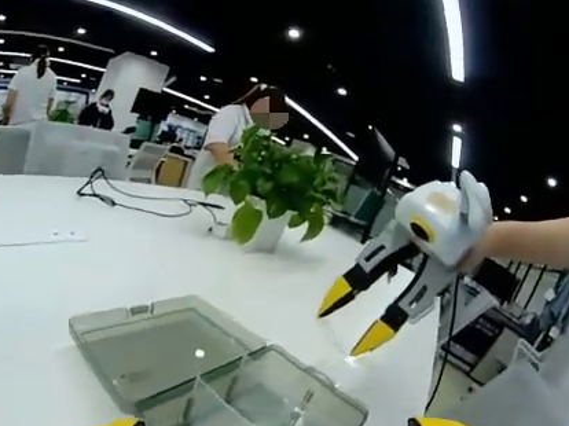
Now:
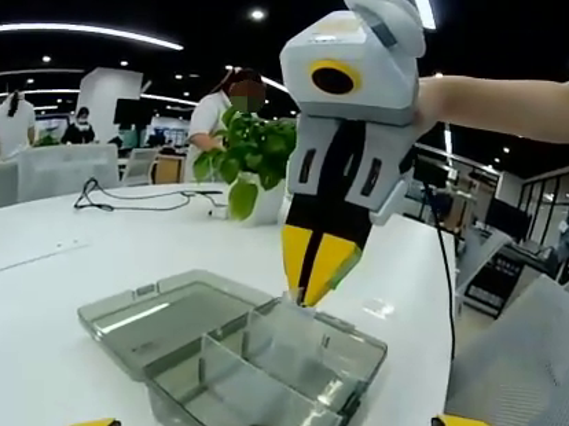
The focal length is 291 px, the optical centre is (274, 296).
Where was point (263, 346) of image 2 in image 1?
[248, 392]
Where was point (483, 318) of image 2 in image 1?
[456, 373]
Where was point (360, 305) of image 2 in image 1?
[344, 357]
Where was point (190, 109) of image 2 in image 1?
[207, 113]
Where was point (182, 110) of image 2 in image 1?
[198, 112]
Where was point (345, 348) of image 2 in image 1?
[327, 406]
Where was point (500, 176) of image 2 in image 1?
hidden
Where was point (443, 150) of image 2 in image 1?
hidden
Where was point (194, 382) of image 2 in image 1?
[178, 419]
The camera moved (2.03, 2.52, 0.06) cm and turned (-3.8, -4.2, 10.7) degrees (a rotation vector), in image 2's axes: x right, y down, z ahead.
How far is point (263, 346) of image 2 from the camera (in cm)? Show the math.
Match in image 1: (248, 392)
Lens distortion: small
Corrected for the turn = (248, 392) rotated by (3.8, 4.2, -10.7) degrees = (286, 372)
Disparity in y = 372 - 346 = 26 px
Pixels from centre = 372 - 296 = 76 px
Depth = (focal length · move down - pixels from centre · move ahead) / disparity = (291 · 2.52 - 76 · 0.06) / 26 = (733.32 - 4.56) / 26 = 728.76 / 26 = 28.0 cm
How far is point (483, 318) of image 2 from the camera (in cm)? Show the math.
Match in image 1: (456, 373)
Lens distortion: too large to triangulate
Depth by eye ≈ 244.7 cm
